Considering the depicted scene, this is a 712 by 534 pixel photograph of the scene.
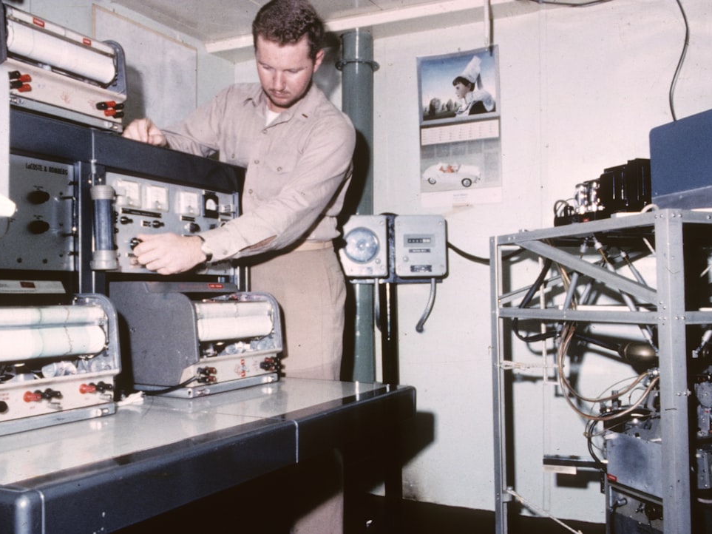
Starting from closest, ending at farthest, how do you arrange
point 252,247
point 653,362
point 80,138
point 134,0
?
point 80,138
point 252,247
point 653,362
point 134,0

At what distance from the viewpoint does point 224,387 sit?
5.40 feet

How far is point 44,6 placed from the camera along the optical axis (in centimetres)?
243

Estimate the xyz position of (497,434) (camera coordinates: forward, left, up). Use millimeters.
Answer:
(2412, -592, -701)

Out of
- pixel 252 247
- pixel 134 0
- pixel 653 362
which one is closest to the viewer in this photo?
pixel 252 247

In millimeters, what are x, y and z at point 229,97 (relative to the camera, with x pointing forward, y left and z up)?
(2300, 499, 671)

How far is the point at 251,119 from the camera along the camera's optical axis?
7.37 ft

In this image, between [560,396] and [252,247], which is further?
[560,396]

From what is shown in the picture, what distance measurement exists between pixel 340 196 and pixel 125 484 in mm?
1508

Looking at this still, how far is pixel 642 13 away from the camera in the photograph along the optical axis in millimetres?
2816

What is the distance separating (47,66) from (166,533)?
4.94 ft

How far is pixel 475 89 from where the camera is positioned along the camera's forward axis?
310 cm

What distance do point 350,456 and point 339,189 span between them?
5.29ft

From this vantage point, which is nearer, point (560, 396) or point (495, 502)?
point (495, 502)

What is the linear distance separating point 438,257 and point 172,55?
179 centimetres

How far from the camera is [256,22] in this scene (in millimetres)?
2021

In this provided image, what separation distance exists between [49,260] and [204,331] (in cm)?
43

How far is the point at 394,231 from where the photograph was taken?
2881mm

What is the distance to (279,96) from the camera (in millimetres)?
2098

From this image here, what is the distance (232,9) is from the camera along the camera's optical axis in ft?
9.69

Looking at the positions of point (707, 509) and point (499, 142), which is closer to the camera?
point (707, 509)

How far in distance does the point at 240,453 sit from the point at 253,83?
5.49ft

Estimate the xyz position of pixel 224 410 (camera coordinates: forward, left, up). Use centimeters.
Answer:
(138, 31, -34)
